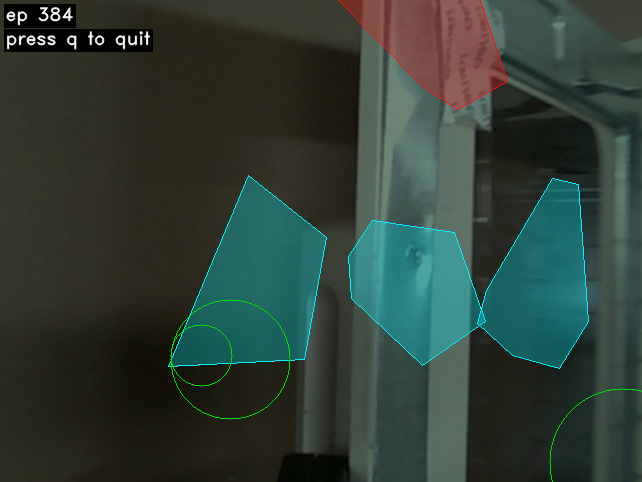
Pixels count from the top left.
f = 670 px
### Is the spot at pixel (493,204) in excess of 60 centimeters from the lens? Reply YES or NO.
NO

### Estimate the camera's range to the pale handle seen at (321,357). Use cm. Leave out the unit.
17.4

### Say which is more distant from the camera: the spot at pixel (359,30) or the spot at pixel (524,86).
spot at pixel (359,30)

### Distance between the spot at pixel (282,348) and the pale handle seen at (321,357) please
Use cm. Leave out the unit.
4.8

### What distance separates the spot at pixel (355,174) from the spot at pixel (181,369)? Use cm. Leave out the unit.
8.9

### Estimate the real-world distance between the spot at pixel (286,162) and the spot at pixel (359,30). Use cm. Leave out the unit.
5.8

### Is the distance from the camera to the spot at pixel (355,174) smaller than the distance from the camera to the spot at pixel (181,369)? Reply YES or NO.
NO

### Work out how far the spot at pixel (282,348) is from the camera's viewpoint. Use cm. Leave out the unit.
22.0

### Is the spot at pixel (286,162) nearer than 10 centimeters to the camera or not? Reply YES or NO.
NO

